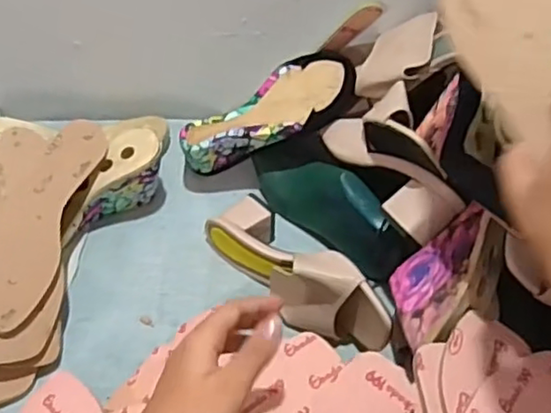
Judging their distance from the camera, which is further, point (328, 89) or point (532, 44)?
point (328, 89)

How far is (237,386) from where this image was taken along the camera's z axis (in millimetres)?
372

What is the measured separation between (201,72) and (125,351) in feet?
1.20

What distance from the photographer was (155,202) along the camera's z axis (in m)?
0.78

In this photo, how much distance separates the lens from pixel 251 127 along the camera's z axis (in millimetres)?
724

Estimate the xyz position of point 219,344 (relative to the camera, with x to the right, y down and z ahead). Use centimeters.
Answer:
(-3.5, 8.6, 40.2)

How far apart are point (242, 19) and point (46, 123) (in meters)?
0.30

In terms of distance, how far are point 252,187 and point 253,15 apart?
20.7cm

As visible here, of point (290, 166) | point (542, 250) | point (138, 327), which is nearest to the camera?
point (542, 250)

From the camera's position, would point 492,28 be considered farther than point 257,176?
No

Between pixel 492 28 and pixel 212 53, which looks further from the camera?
pixel 212 53

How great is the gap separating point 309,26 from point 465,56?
1.152 ft

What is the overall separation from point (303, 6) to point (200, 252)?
309 millimetres

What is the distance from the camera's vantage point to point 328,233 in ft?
2.46

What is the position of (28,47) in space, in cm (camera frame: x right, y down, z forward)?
(-30.1, -19.4, 78.4)

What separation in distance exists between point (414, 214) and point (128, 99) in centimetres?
42.5

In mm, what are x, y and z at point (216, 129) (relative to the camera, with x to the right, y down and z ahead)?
(-67, -88, 730)

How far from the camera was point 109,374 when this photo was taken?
649 mm

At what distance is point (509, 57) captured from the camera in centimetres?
42.9

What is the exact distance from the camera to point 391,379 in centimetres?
51.4

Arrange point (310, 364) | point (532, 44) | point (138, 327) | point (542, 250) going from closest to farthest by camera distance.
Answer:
point (542, 250) < point (532, 44) < point (310, 364) < point (138, 327)

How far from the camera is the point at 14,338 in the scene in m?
0.62

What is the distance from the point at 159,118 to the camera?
0.83m
